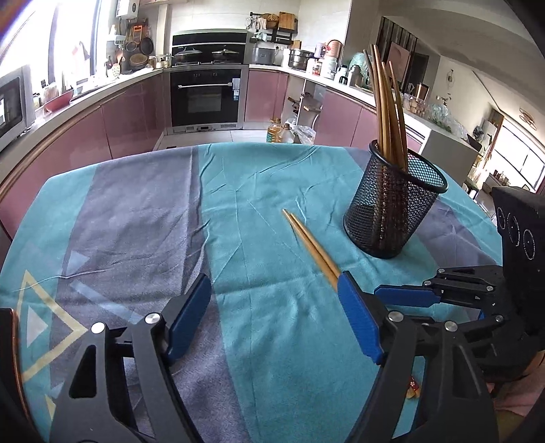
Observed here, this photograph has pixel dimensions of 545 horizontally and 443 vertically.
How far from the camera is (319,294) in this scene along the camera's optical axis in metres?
0.161

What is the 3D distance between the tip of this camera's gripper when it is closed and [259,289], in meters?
0.035

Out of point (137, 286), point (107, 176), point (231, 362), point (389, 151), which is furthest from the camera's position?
point (107, 176)

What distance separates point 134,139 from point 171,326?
4.842 feet

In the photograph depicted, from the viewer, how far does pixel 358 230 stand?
0.662ft

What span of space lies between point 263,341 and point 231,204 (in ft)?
0.475

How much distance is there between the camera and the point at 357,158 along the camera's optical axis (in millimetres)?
338

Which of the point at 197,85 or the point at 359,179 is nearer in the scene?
the point at 359,179

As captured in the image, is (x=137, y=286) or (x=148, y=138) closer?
(x=137, y=286)

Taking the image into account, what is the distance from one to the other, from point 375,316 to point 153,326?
8.9 cm

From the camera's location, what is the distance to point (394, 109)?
170 mm

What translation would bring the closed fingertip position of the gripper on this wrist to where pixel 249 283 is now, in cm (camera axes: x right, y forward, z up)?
(-1.9, 3.0, -1.4)

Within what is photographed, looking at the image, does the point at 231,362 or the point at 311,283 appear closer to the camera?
the point at 231,362

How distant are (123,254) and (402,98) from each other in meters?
1.222

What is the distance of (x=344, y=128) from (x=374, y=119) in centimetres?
25.8

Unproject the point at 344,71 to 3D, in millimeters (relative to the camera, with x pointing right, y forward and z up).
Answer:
(478, 1099, 1018)

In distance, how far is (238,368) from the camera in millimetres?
110

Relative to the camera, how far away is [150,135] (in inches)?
57.29

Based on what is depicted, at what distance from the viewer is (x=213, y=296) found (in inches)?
5.76

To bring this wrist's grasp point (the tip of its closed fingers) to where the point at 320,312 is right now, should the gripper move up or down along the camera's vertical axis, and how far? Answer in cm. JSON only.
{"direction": "down", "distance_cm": 3.6}

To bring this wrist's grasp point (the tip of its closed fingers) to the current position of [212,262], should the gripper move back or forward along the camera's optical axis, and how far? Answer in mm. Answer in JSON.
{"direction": "forward", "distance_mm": 37}

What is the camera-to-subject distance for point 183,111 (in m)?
1.854

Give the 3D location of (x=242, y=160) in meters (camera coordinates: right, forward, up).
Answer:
(-0.045, 0.283, 0.084)

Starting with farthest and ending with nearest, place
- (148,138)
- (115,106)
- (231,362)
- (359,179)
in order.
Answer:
(148,138)
(115,106)
(359,179)
(231,362)

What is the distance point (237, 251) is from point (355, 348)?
12.7cm

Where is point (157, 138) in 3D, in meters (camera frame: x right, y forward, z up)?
(-1.146, 1.720, 0.808)

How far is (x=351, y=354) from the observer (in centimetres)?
12.5
